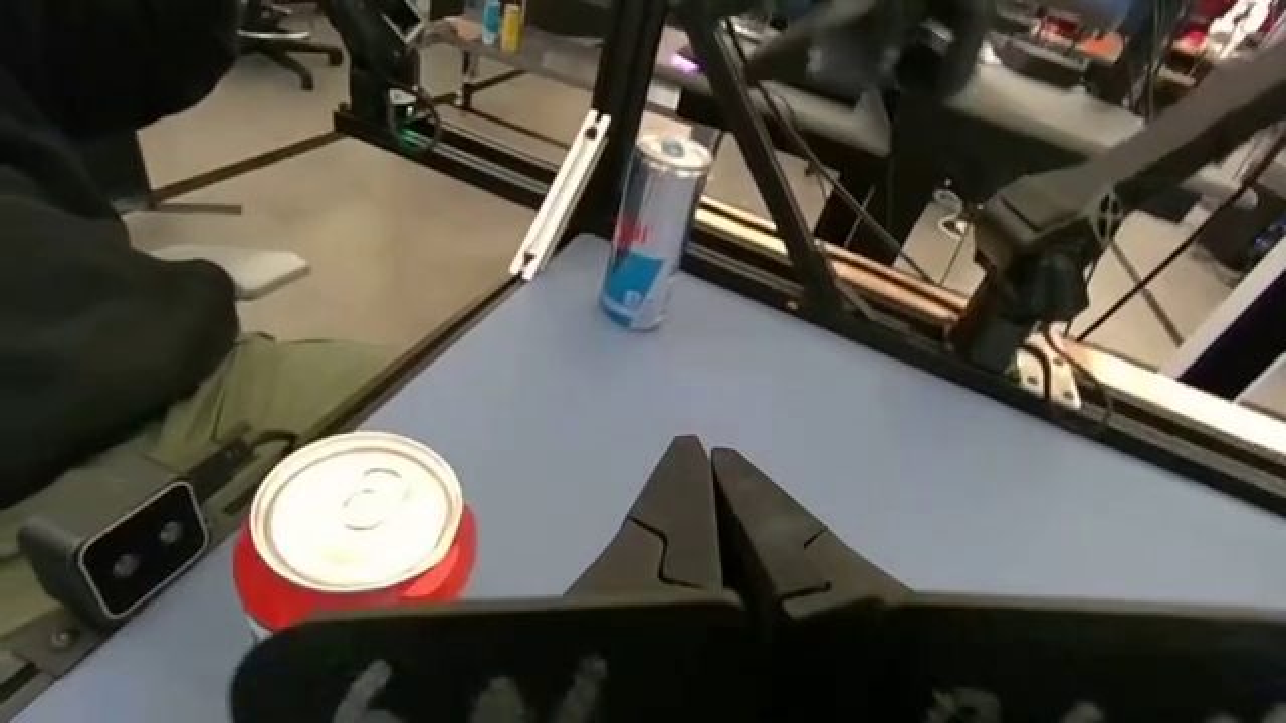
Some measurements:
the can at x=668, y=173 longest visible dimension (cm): 13.8
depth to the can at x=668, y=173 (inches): 16.7
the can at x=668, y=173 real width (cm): 5.0
